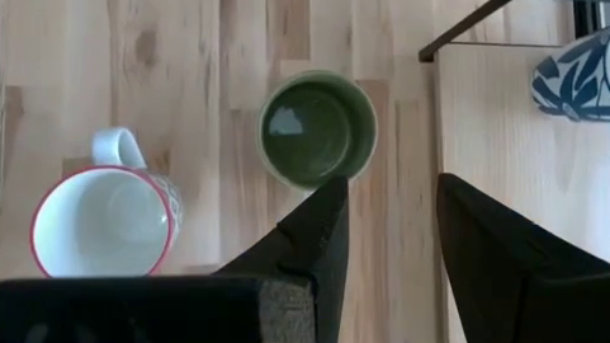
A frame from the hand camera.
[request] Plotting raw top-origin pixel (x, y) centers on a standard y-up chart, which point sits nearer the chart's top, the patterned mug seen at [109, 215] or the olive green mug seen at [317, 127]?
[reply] The patterned mug.
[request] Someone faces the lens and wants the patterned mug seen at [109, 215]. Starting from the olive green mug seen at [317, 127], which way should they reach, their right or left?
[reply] Right.
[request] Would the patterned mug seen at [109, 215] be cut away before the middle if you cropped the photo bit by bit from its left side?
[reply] Yes.
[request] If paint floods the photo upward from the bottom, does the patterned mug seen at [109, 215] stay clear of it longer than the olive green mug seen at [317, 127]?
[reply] No.
